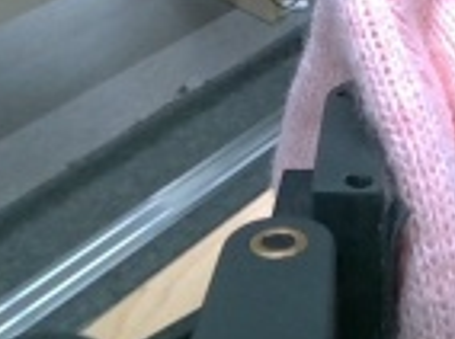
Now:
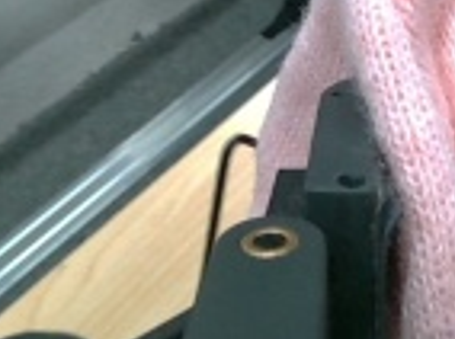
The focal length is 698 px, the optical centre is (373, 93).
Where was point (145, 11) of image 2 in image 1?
[193, 66]
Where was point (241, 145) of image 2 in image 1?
hidden
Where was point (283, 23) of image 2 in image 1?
hidden
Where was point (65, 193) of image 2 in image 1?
[106, 230]
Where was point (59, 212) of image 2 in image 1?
[99, 248]
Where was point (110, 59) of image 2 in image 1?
[157, 108]
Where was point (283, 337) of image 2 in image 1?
on the gripper
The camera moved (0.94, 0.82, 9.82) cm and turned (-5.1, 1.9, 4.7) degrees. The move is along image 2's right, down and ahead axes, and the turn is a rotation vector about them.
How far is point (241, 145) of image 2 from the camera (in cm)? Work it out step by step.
Match in image 1: hidden, so can't triangulate
Estimated depth ≈ 45.9 cm
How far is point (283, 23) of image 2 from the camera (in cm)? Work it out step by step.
Match in image 1: hidden, so can't triangulate
Estimated depth ≈ 146.9 cm
